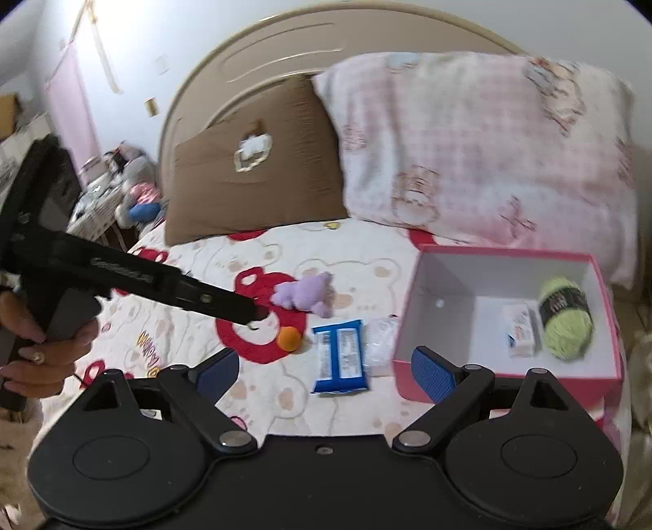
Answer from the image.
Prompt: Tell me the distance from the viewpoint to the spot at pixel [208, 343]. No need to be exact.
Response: Maybe 57 cm.

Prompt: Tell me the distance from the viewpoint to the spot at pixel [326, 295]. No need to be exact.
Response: Maybe 58 cm.

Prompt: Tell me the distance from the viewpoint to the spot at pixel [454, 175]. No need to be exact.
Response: Maybe 51 cm.

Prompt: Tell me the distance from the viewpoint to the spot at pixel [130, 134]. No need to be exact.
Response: Maybe 122 cm.

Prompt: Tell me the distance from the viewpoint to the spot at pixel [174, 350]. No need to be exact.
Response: Maybe 58 cm.

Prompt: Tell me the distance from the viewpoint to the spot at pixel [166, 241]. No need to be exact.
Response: Maybe 92 cm.

